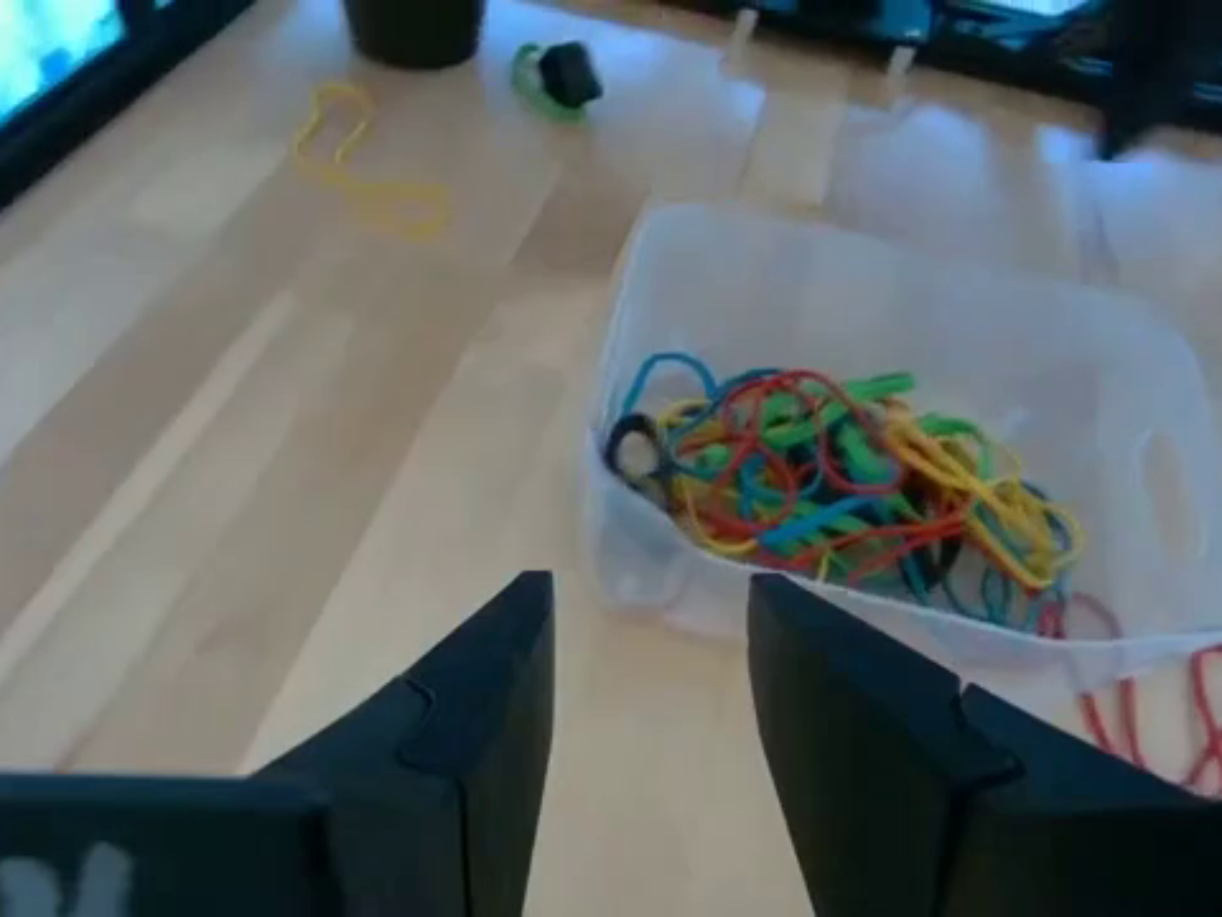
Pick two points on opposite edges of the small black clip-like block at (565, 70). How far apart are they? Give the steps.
Real span ≈ 3.6 cm
Opposite edges: (556, 47), (580, 106)
Span in the image = √((580 − 556)² + (106 − 47)²) = 64 px
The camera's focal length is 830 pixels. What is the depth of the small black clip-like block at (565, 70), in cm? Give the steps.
Distance = focal length × real span / span in the image = 830 × 3.6 / 64 = 46.7 cm
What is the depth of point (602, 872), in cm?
24.3
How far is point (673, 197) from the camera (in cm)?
44.4
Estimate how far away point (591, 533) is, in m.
0.297
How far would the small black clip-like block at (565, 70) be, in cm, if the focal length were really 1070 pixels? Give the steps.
Distance = focal length × real span / span in the image = 1070 × 3.6 / 64 = 60.2 cm
